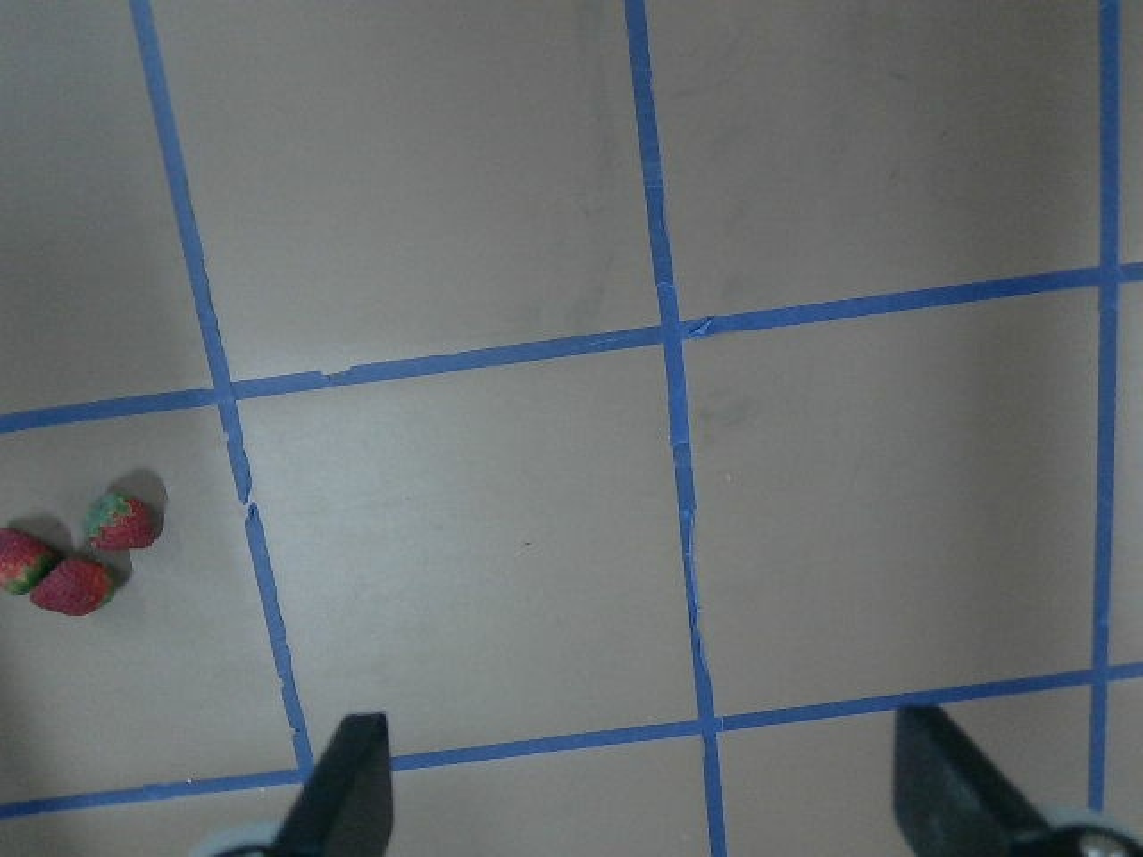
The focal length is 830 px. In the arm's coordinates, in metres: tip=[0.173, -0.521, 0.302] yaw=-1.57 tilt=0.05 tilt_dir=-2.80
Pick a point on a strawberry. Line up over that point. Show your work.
Strawberry: pixel (25, 557)
Where the gripper would land: (591, 452)
Offset right in the picture ≈ -0.308 m
Offset up in the picture ≈ -0.046 m
Picture right, in the arm's axes = (cos(yaw), sin(yaw)) = (cos(-1.57), sin(-1.57)) = (0.001, -1.000)
Picture up, in the arm's axes = (-sin(yaw), cos(yaw)) = (1.000, 0.001)
Move = offset right × picture right + offset up × picture up = -0.308 × (0.001, -1.000) + (-0.046) × (1.000, 0.001) = (-0.046, 0.308) m
New position = tip + move = (0.173, -0.521) + (-0.046, 0.308) = (0.127, -0.213) m
Length of the move = √((-0.046)² + 0.308²) = 0.311 m
Lined up before the move (within 0.02 m)? 0.311 ≥ 0.02, so no
